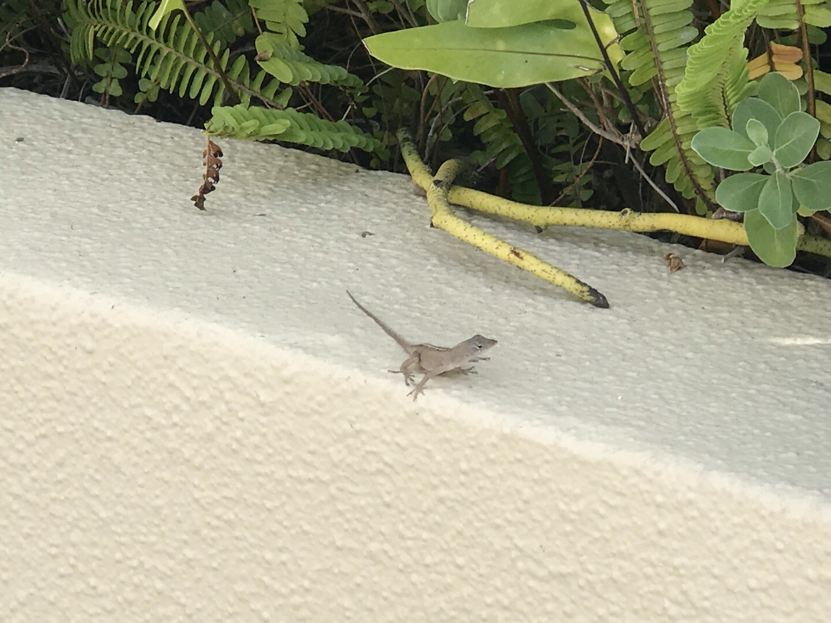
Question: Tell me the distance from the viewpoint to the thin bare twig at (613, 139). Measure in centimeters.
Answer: 115.3cm

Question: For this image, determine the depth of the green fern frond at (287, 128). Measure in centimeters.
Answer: 120.2cm

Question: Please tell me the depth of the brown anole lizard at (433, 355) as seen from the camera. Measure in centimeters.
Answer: 96.4cm

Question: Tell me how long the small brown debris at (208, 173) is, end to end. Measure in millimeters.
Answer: 62mm

